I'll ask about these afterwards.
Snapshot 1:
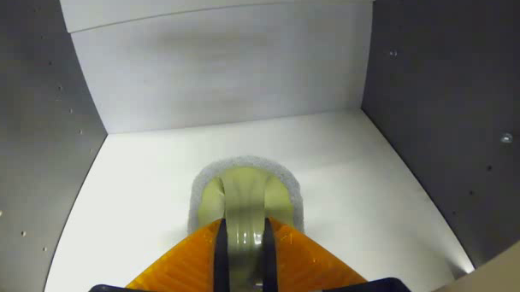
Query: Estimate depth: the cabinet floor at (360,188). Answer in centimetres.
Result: 24.5
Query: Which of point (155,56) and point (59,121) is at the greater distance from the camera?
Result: point (155,56)
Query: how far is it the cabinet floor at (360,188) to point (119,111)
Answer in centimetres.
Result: 28.3
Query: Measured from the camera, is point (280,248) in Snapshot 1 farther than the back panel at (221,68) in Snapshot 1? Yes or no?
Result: no
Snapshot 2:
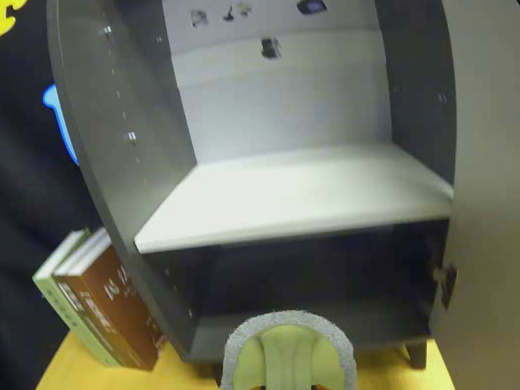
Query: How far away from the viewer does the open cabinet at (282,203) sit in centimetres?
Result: 35.4
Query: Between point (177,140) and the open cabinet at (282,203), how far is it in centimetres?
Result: 23.7
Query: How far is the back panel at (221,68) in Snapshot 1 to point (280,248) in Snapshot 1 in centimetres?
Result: 22.8
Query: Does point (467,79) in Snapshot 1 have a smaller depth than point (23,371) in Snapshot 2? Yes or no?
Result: yes
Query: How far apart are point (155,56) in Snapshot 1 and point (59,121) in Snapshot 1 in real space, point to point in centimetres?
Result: 12.8
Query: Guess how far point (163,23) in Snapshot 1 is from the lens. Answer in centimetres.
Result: 24.0
